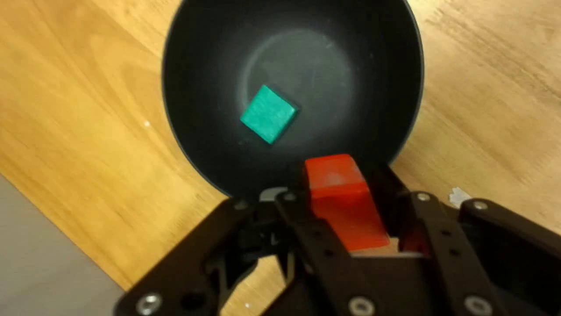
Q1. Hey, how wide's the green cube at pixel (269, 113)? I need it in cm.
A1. A gripper closing on the green cube at pixel (269, 113) needs an opening of about 4cm.

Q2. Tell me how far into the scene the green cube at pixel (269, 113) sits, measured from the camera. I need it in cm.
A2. Relative to the camera, the green cube at pixel (269, 113) sits at a depth of 26cm.

